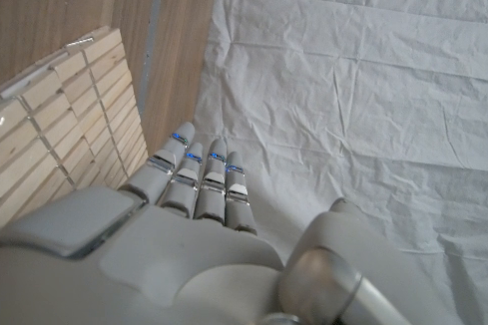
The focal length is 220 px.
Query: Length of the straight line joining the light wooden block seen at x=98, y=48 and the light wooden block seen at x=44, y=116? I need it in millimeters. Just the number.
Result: 64
